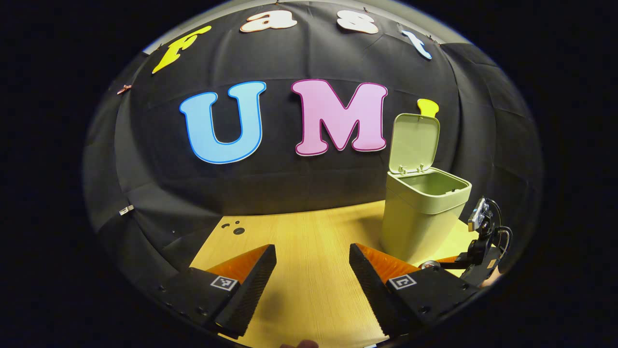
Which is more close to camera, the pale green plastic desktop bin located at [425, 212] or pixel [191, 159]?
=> The pale green plastic desktop bin located at [425, 212].
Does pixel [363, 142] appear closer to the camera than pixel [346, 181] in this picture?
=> Yes.
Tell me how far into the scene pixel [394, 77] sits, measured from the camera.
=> 40.3 cm.
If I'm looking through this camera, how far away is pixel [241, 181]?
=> 54.1 cm.
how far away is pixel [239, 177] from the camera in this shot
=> 53.2 cm.
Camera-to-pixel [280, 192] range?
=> 58.9 cm.
